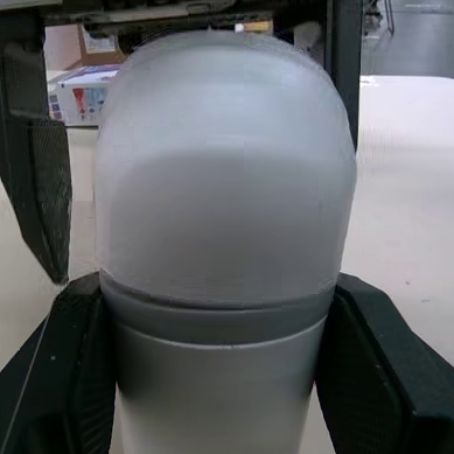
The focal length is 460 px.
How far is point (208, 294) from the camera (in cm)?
6.7
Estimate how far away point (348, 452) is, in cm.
7.5
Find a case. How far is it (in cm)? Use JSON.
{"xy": [222, 210], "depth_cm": 6.3}
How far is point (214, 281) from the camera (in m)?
0.07
